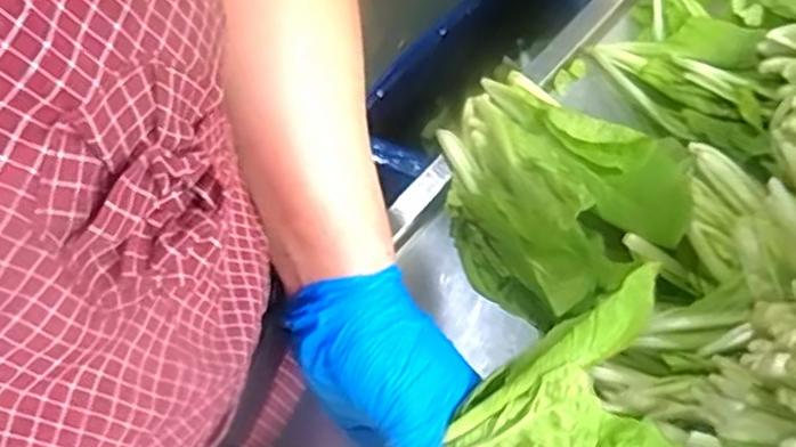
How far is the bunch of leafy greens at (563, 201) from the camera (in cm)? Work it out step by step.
Opposite edges: (436, 133), (677, 245)
Actual size ~ 19.6 cm
Size in the image = sqrt((677 - 436)**2 + (245 - 133)**2) = 266 px
Focal length ~ 730 px
Depth = focal length * actual size / size in the image = 730 * 19.6 / 266 = 53.8 cm
